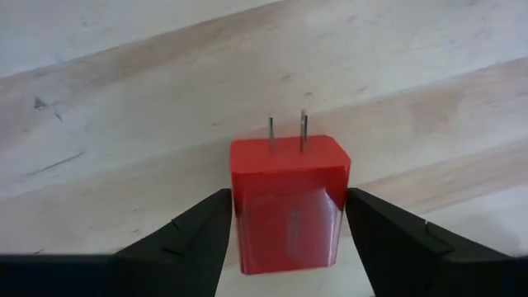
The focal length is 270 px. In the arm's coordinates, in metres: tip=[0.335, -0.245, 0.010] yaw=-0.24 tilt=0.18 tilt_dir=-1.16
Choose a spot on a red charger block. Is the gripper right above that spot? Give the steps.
Red charger block: pixel (288, 206)
Spot straight below the gripper: (291, 197)
Gap right in the picture ≈ -0.003 m
Gap up in the picture ≈ 0.002 m
Picture right, in the arm's axes = (cos(yaw), sin(yaw)) = (cos(-0.24), sin(-0.24)) = (0.971, -0.238)
Picture up, in the arm's axes = (-sin(yaw), cos(yaw)) = (0.238, 0.971)
Move = gap right × picture right + gap up × picture up = -0.003 × (0.971, -0.238) + 0.002 × (0.238, 0.971) = (-0.002, 0.003) m
New position = tip + move = (0.335, -0.245) + (-0.002, 0.003) = (0.333, -0.242) m
Distance to move = √((-0.002)² + 0.003²) = 0.004 m
Lined up (within 0.02 m)? 0.004 < 0.02, so yes
